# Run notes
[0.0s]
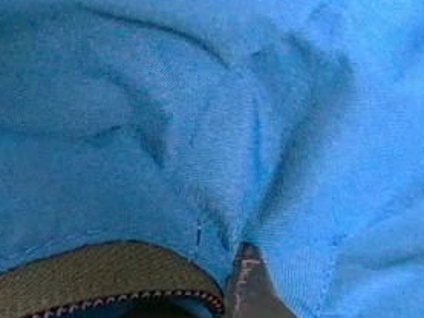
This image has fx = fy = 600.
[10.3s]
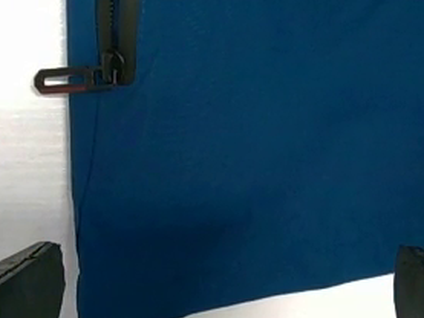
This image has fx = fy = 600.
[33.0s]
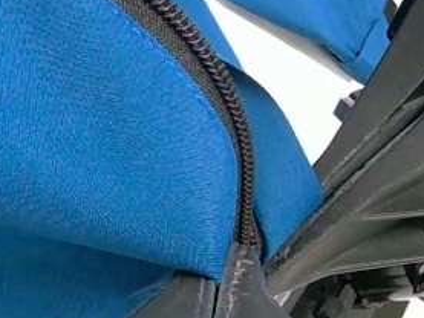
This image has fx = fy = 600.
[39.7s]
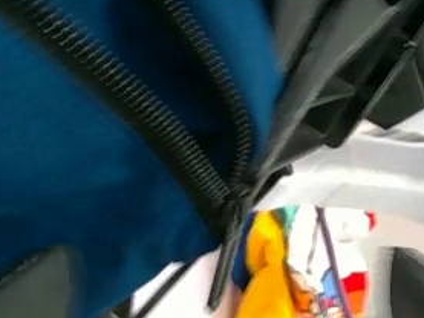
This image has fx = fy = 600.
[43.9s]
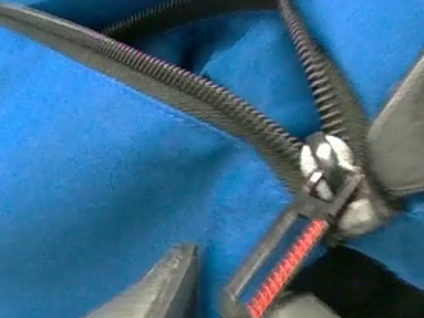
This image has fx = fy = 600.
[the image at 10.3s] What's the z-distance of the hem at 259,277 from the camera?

26.0 centimetres

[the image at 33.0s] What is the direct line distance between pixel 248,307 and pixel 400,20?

12.1 centimetres

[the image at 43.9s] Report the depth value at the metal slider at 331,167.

11.3 centimetres

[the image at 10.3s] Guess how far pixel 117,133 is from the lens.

22.7 centimetres

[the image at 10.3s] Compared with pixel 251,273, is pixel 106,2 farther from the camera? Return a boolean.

false

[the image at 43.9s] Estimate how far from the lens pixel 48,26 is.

17.9 centimetres

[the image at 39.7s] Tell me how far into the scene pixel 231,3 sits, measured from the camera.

14.8 centimetres

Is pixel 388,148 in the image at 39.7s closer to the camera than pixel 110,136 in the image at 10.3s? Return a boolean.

false

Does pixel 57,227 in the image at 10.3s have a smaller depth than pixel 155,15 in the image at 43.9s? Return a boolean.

false

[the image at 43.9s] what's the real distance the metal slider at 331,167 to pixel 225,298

3.2 centimetres

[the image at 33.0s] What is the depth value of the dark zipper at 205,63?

12.8 centimetres

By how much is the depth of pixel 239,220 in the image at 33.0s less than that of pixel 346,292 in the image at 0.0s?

3.3 centimetres

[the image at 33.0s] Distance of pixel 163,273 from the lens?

13.9 centimetres

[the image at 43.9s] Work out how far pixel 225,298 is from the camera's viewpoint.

11.2 centimetres

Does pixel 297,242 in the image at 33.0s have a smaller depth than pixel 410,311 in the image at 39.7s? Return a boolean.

false

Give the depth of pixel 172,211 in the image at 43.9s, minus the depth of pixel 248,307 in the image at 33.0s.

4.4 centimetres

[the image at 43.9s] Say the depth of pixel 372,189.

10.9 centimetres

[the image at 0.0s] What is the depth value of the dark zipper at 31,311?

9.1 centimetres

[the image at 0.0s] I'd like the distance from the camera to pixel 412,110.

16.3 centimetres

